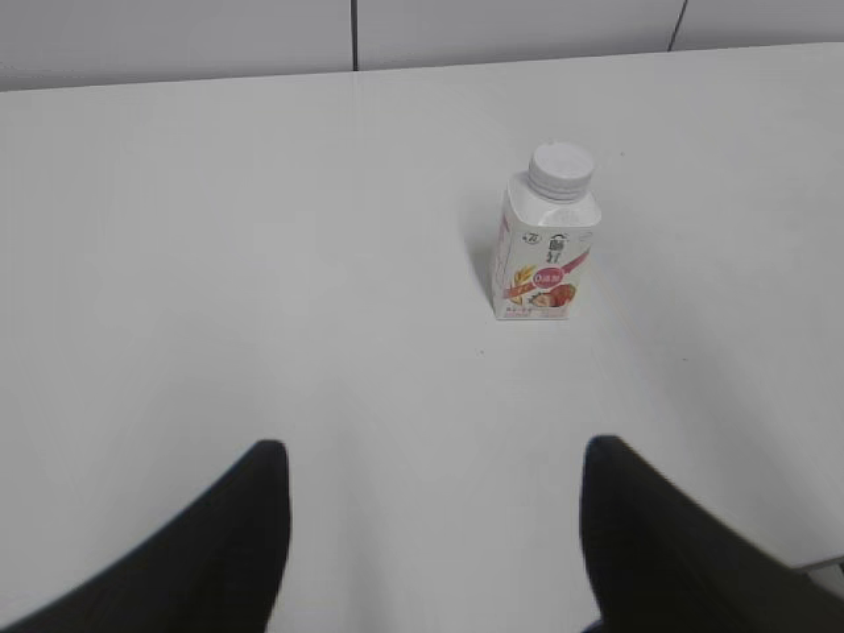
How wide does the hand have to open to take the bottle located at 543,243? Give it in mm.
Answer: 57 mm
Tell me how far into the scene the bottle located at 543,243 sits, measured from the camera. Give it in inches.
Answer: 15.5 in
